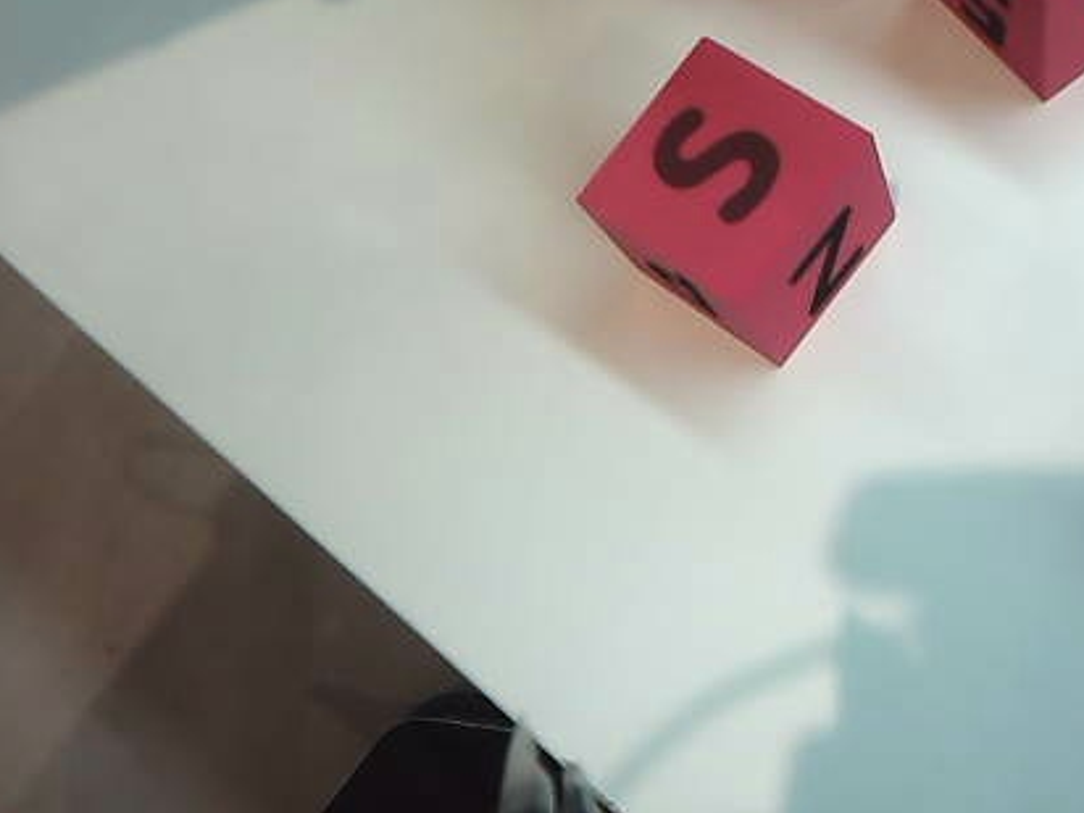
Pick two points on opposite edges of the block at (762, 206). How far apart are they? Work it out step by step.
Physical span ≈ 6.7 cm
Opposite edges: (641, 116), (852, 274)
Span in the image = √((852 - 641)² + (274 - 116)²) = 264 px
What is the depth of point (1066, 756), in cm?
26.6
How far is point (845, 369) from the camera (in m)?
0.305
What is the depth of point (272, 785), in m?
1.139
